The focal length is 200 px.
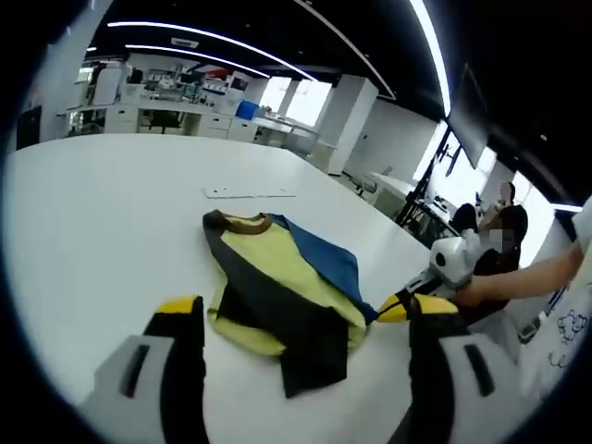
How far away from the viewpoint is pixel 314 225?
1.703 ft

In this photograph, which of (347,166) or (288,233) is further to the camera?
(347,166)

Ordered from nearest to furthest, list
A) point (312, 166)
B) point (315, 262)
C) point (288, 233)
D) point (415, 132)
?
point (315, 262)
point (288, 233)
point (312, 166)
point (415, 132)

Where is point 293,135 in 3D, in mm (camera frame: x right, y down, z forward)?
(-166, -1229, 2762)

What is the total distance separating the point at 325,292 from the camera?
31.1 centimetres

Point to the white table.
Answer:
(111, 222)

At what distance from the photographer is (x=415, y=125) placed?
4173 millimetres

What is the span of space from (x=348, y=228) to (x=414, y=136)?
16.703 feet

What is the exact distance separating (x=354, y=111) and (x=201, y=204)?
4.627m

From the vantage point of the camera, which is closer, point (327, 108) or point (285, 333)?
point (285, 333)

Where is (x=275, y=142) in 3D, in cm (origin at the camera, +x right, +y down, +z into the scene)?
(-47.8, -120.1, 298.1)

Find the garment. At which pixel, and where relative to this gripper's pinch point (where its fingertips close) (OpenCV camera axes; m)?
(277, 286), offset (-0.033, 0.040, 0.120)

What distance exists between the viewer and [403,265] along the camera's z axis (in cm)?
52.3

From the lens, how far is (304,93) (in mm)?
5551

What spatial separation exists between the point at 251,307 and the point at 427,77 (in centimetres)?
427.3

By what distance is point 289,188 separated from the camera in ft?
2.244

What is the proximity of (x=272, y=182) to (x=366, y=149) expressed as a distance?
5.142 m

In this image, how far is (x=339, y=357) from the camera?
18.4 centimetres

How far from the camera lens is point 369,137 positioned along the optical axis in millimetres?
5013
